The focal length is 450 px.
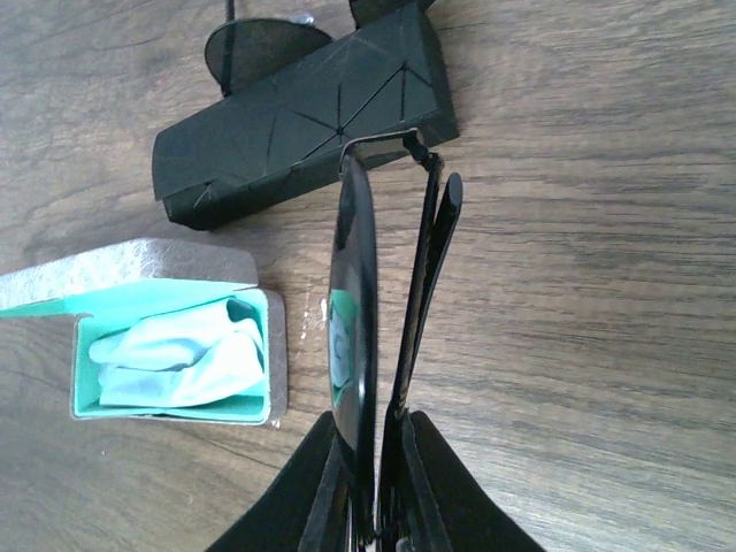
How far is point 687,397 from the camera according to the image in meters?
0.153

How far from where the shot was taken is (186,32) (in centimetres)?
30.4

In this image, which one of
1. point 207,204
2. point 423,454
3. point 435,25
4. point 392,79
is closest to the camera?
point 423,454

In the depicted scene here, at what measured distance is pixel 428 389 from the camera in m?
0.196

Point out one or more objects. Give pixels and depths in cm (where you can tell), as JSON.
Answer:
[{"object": "green case", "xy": [274, 345], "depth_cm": 22.6}, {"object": "sunglasses", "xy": [352, 288]}]

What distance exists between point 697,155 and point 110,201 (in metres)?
0.341

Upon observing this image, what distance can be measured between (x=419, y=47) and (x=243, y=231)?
0.451 ft

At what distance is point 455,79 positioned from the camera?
0.681 feet

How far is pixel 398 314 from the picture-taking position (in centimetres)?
20.6

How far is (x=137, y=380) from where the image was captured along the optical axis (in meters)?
0.268

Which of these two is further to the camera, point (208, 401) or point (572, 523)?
point (208, 401)

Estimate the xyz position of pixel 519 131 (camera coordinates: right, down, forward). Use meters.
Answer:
(0.066, -0.062, 0.191)

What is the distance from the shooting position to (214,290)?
0.213 m

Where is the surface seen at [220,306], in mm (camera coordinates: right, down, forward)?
(-76, 16, 234)

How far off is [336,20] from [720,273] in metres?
0.217

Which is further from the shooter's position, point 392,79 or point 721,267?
point 392,79

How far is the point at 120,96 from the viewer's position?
330mm

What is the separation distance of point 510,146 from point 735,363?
0.114 meters
